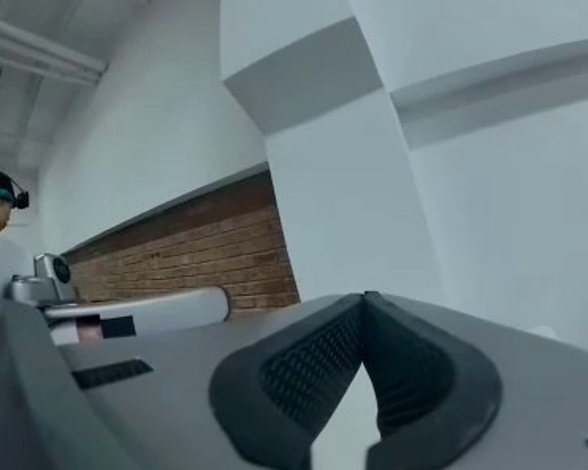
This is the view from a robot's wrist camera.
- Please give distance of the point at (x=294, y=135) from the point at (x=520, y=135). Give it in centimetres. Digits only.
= 72.1
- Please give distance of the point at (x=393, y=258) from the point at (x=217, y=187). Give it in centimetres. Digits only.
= 76.4
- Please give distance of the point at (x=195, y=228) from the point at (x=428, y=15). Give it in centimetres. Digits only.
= 133.3
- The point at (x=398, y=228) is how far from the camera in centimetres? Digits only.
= 56.2
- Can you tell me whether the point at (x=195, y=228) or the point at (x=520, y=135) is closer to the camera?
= point at (x=520, y=135)
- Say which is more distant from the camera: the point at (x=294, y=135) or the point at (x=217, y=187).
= point at (x=217, y=187)
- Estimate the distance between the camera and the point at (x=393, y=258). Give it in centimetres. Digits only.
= 58.0
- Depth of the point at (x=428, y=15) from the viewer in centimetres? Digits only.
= 42.8
